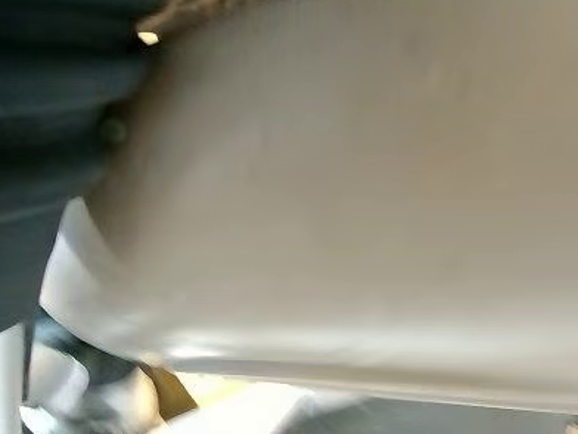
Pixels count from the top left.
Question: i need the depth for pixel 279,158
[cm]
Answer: 10.9cm

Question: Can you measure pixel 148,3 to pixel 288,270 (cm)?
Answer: 6.5cm

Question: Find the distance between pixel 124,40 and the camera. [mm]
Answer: 71mm

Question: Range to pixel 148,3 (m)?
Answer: 0.069m

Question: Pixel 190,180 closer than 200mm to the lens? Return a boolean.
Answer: True

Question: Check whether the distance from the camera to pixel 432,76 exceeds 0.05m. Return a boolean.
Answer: True

